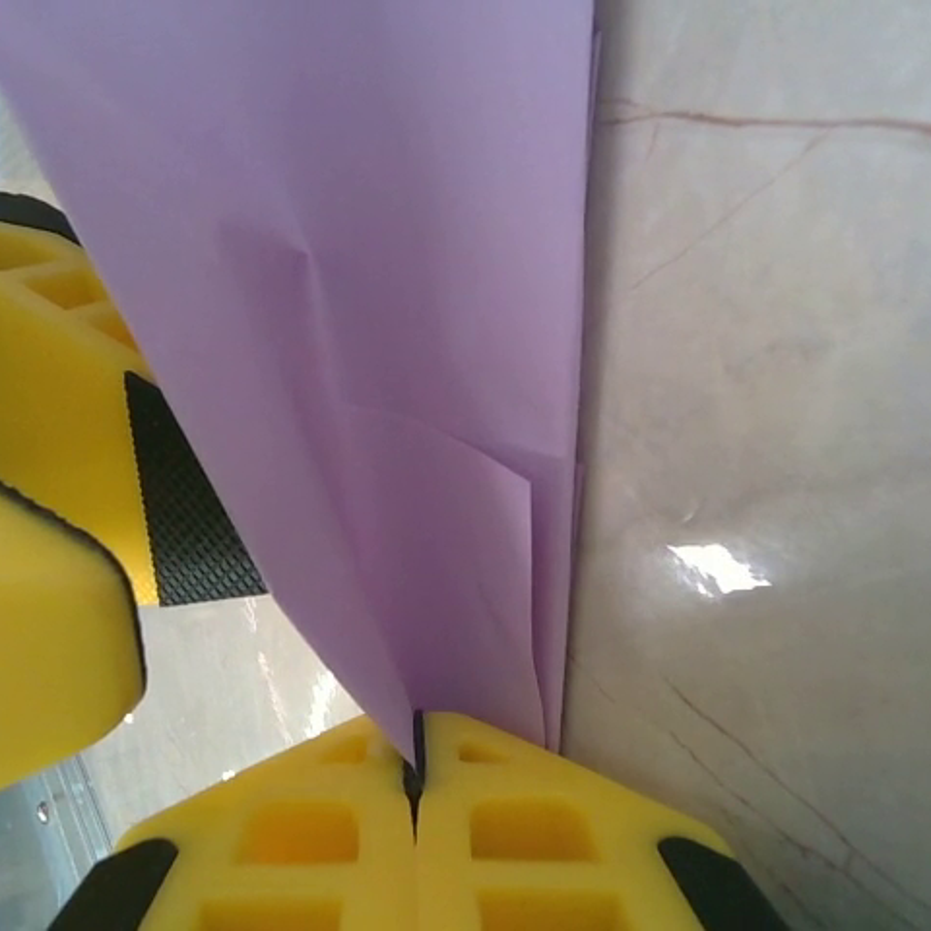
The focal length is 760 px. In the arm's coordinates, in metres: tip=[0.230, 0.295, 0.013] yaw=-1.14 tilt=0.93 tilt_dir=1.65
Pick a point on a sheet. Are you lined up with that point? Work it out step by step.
Sheet: at (377, 291)
Where the gripper would land, going straight down: (458, 736)
Gap right in the image ≈ -0.002 m
Gap up in the image ≈ 0.055 m
Image right, in the arm's axes = (cos(yaw), sin(yaw)) = (cos(-1.14), sin(-1.14)) = (0.418, -0.909)
Image up, in the arm's axes = (-sin(yaw), cos(yaw)) = (0.909, 0.418)
Move = gap right × image right + gap up × image up = -0.002 × (0.418, -0.909) + 0.055 × (0.909, 0.418) = (0.049, 0.025) m
Target = tip + move = (0.230, 0.295) + (0.049, 0.025) = (0.279, 0.320) m
Length of the move = √(0.049² + 0.025²) = 0.055 m
Lined up (within 0.02 m)? 0.055 ≥ 0.02, so no
